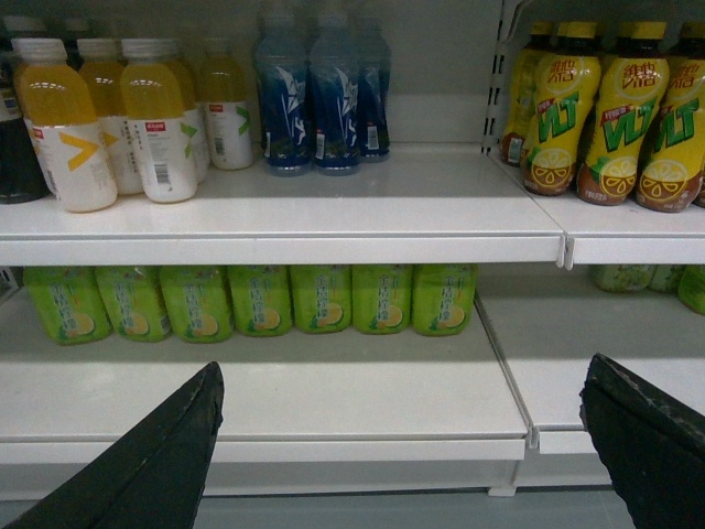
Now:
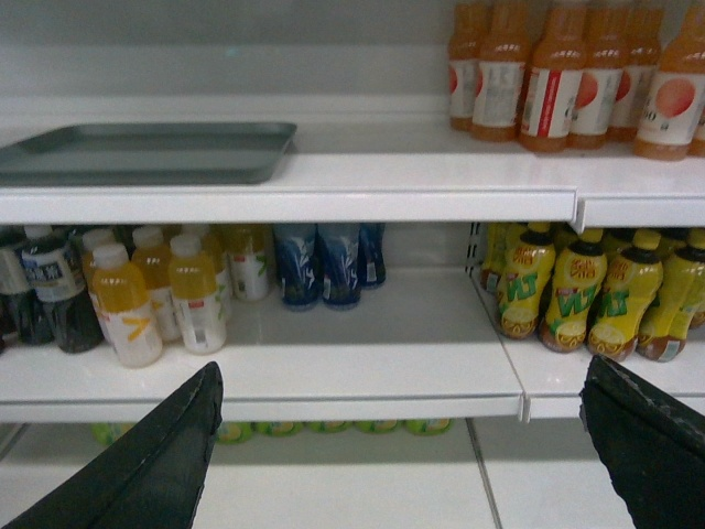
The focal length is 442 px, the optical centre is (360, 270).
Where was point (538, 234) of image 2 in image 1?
[579, 43]
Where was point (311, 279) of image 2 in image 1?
[301, 133]
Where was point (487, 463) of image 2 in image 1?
[510, 362]
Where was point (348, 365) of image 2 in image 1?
[345, 212]
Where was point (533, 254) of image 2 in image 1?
[574, 67]
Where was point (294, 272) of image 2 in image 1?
[281, 120]
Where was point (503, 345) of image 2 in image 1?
[534, 198]
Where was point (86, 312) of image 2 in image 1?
[22, 149]
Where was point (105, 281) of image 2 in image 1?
[35, 85]
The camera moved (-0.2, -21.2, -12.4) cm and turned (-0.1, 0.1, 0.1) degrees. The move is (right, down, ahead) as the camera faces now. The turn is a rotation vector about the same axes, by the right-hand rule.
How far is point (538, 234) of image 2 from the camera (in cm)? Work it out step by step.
Same point in image 1: (579, 43)
Lens distortion: small
Corrected for the turn = (579, 43) rotated by (0.1, -0.1, -0.1) degrees = (578, 42)
Shift in y = 42 − 234 = -192 px
Pixels from centre = 42 − 270 = -228 px
Depth = (focal length × move down − pixels from centre × move ahead) / shift = (442 × (-21.2) − (-228) × (-12.4)) / (-192) = (-9370.4 − 2827.2) / (-192) = -12197.6 / (-192) = 63.5 cm
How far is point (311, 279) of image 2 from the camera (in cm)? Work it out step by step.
Same point in image 1: (301, 133)
Lens distortion: small
Corrected for the turn = (301, 133) rotated by (0.1, -0.1, -0.1) degrees = (300, 132)
Shift in y = 132 − 279 = -147 px
Pixels from centre = 132 − 270 = -138 px
Depth = (focal length × move down − pixels from centre × move ahead) / shift = (442 × (-21.2) − (-138) × (-12.4)) / (-147) = (-9370.4 − 1711.2) / (-147) = -11081.6 / (-147) = 75.4 cm
